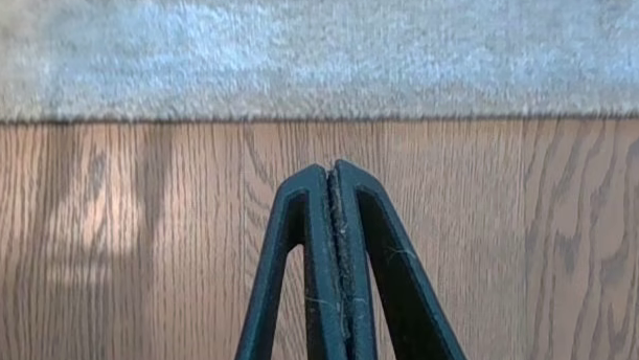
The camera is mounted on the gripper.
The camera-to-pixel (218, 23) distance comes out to 24.0 in.
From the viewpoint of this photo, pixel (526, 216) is 24.0 in away.
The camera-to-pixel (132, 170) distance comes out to 23.8 in.
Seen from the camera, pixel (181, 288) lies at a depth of 23.5 in.
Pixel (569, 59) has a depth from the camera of 24.3 in.
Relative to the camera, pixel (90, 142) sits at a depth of 23.8 in.
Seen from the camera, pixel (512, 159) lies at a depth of 24.1 in.
